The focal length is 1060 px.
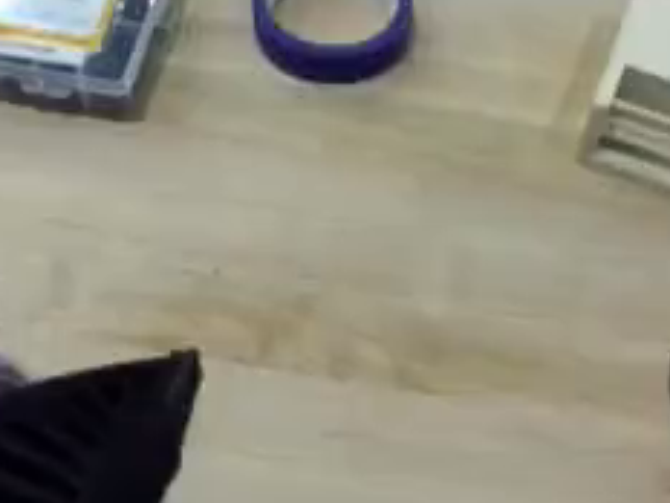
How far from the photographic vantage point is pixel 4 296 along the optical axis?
0.557 metres

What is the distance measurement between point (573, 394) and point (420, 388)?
7.9 cm

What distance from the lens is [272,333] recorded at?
0.549 metres

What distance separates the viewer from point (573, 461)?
0.514 metres

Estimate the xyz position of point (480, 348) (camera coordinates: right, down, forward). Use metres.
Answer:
(0.077, 0.051, 0.547)

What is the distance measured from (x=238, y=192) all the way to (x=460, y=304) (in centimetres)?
14.0

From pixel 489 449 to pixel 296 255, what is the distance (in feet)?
0.486

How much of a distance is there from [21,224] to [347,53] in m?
0.205

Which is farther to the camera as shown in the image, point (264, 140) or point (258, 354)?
point (264, 140)

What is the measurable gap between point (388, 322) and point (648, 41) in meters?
0.218

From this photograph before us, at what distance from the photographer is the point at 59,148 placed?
0.609 metres

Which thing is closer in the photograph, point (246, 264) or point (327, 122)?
point (246, 264)

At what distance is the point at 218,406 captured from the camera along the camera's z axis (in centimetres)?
52.8

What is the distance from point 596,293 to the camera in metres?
0.565

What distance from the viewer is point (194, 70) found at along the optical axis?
2.102 ft

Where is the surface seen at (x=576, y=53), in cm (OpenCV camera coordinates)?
(15.2, -12.4, 65.7)

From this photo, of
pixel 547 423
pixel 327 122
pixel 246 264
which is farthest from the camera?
pixel 327 122

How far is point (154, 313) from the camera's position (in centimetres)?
55.4

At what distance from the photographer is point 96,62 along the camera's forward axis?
23.40 inches

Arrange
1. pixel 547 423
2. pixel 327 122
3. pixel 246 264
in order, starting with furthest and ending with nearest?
1. pixel 327 122
2. pixel 246 264
3. pixel 547 423

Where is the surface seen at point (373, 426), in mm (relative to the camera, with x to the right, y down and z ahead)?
(20, 87, 523)

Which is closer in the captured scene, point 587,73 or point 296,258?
point 296,258

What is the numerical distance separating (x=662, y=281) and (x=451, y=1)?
23.2cm
